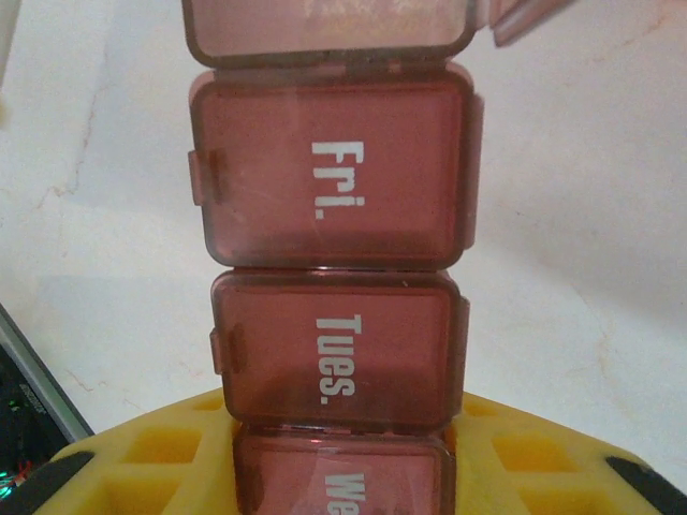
Query: Depth reading at point (32, 26)?
[a] 19.4 centimetres [b] 41.7 centimetres [c] 4.2 centimetres [d] 9.0 centimetres
Result: [b] 41.7 centimetres
Query: how far past point (244, 283) is point (545, 372), depth-wise
[a] 9.0 centimetres [b] 15.3 centimetres [c] 26.1 centimetres [d] 44.4 centimetres
Result: [a] 9.0 centimetres
Query: Please estimate how far point (204, 124) lies from point (545, 372).
[a] 15.2 centimetres [b] 32.3 centimetres [c] 7.1 centimetres [d] 3.3 centimetres
Result: [a] 15.2 centimetres
